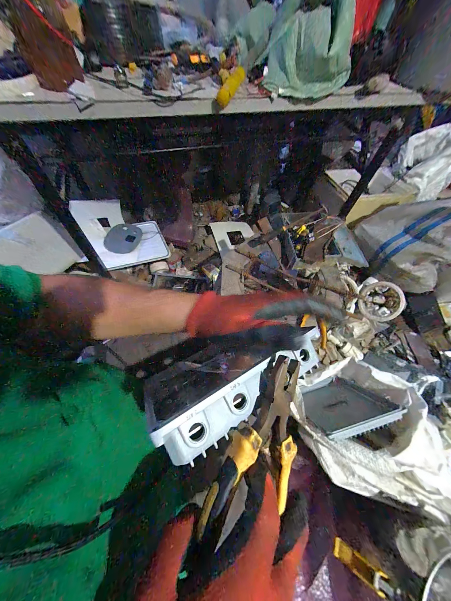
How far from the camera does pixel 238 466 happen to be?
0.586 feet

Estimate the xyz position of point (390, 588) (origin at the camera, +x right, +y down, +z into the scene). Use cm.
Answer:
(28.7, 49.9, 35.9)

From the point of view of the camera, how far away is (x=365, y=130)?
2.485 feet

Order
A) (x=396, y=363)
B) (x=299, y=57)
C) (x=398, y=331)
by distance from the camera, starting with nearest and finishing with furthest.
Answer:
(x=299, y=57) → (x=396, y=363) → (x=398, y=331)

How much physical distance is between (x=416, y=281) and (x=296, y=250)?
71.5 centimetres

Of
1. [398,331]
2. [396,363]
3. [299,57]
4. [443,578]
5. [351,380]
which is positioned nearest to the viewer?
[443,578]

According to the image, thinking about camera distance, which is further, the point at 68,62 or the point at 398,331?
the point at 398,331

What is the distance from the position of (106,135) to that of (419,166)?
152.9 cm

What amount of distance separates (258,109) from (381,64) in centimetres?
42.9

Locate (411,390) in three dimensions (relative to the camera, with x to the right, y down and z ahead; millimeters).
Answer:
(502, 243, 560)

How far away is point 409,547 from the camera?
0.42 metres

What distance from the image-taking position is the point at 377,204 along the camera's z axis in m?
1.08

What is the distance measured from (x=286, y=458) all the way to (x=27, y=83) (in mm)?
702

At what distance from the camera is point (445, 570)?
0.37m

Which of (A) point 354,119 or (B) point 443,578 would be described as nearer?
(B) point 443,578

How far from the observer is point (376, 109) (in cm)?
69.1

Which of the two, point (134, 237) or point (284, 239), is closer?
point (284, 239)

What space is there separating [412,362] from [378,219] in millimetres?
641

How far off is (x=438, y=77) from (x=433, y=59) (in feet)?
0.18

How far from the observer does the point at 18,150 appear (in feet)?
1.42

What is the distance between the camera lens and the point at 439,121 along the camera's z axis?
1.16m

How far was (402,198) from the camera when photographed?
1.11m

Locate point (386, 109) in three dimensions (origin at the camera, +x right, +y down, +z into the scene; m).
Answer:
(0.534, -0.635, 0.688)
